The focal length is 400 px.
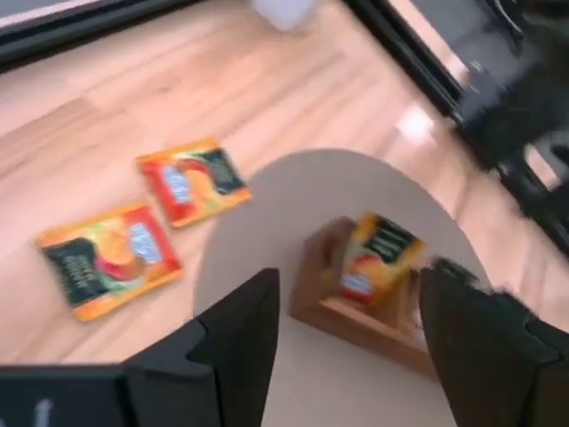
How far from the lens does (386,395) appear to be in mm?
350

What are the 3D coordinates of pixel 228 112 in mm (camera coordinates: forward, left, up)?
(392, 53, 97)

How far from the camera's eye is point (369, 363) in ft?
1.162

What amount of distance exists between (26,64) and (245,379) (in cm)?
33.5

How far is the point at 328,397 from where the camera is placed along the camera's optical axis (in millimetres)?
323

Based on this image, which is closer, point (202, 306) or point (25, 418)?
point (25, 418)

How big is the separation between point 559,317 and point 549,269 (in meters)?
0.076

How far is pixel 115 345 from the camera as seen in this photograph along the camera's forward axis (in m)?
0.267

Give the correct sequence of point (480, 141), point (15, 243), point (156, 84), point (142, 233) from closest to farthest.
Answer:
1. point (15, 243)
2. point (142, 233)
3. point (156, 84)
4. point (480, 141)

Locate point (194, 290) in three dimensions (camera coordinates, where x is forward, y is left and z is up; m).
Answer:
(0.307, 0.067, -0.058)

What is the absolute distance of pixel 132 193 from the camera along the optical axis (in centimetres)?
31.4

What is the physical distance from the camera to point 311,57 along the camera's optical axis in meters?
0.490

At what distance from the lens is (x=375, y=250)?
330 mm

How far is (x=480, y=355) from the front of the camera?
7.2 centimetres

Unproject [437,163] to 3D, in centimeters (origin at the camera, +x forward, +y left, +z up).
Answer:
(53.9, -21.1, 6.8)

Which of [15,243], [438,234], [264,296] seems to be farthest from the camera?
[438,234]

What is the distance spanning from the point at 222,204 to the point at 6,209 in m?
0.146

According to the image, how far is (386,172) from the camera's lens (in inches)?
18.70

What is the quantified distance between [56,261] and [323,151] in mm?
271

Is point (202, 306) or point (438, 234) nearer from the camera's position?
point (202, 306)

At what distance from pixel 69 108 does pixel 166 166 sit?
8.1 cm

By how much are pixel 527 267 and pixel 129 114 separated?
546 mm

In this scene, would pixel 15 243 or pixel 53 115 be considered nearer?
pixel 15 243
